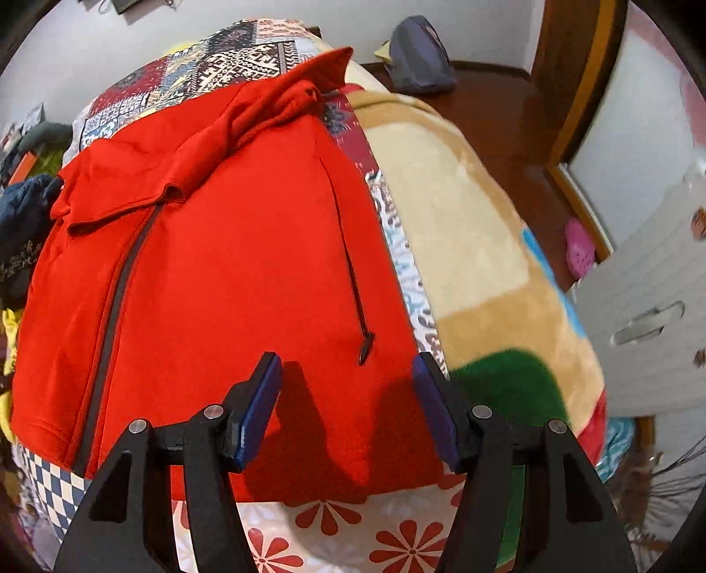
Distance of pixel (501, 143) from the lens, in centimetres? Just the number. 82.0
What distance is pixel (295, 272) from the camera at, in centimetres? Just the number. 14.5
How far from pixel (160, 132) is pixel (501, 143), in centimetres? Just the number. 109.5
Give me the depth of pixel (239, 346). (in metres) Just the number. 0.133
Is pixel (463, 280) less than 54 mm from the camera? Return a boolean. False
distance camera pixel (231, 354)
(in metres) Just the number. 0.132
